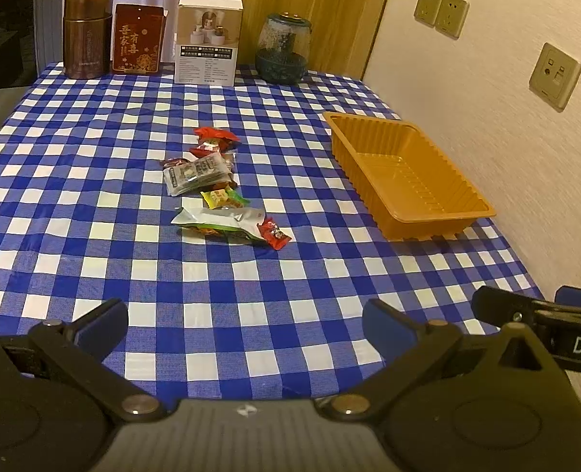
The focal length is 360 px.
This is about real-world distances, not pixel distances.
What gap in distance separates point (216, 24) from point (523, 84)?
0.609 metres

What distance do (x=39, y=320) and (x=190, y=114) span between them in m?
0.467

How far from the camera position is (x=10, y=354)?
0.223ft

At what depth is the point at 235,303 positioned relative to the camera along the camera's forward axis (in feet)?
1.189

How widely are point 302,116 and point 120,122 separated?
1.177ft

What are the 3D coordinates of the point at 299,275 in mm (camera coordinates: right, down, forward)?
(10, 45, 410)

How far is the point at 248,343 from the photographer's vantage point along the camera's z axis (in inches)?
13.10

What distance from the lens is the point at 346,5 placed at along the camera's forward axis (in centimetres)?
80.6

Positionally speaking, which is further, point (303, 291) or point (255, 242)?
point (255, 242)

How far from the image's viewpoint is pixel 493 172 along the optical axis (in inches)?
23.37

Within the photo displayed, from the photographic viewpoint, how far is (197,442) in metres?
0.051

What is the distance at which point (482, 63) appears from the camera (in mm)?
577

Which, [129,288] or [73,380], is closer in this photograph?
[73,380]

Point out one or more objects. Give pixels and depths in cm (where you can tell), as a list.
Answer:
- red box (138,38): 63.8 cm
- white box (210,41): 66.0 cm
- brown canister (87,35): 58.0 cm
- glass jar (284,49)
- orange tray (455,215): 46.5 cm

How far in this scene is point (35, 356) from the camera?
0.232ft

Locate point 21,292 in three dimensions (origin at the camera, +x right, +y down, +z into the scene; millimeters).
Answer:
(-271, 63, 289)

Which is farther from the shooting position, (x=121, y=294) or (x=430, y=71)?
(x=430, y=71)

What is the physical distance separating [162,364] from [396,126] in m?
0.576
